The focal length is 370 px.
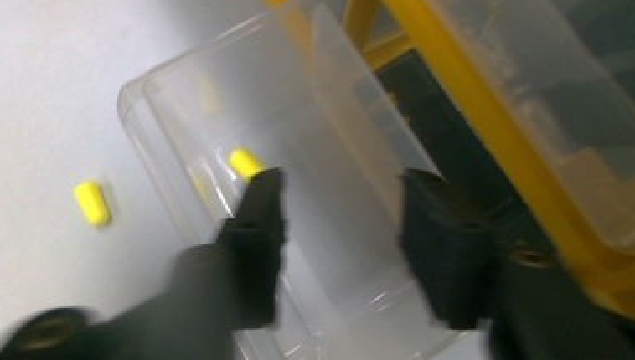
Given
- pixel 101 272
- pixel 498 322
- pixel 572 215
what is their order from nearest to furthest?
pixel 498 322, pixel 572 215, pixel 101 272

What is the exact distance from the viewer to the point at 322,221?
21.1 centimetres

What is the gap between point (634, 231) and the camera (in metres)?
0.09

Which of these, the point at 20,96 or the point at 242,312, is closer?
the point at 242,312

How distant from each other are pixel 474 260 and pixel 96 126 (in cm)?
22.4

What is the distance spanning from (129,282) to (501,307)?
0.640 feet

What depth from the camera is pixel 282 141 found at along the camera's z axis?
0.22m

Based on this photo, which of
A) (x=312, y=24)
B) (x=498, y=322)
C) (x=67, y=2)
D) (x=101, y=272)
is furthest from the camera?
(x=67, y=2)

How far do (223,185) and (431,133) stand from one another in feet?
0.41

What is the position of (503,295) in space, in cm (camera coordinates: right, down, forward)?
(3.1, 2.0, 6.2)

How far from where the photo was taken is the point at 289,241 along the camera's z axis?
0.680 feet

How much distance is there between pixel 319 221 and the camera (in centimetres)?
21.1

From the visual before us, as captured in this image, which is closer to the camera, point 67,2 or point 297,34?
point 297,34

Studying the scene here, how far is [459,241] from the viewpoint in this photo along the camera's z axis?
0.07m

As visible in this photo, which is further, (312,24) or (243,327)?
(312,24)

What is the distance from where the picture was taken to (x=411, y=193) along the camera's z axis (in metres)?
0.09

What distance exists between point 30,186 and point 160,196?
0.247 feet

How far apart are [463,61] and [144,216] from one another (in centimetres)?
18.3

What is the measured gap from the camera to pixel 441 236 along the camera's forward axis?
7.5 centimetres

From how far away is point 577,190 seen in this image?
3.64 inches

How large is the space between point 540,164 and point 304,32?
9.1 cm

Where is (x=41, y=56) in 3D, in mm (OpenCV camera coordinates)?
(-174, -78, 223)

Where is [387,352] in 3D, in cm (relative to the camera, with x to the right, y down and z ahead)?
(3.8, 9.3, 19.8)
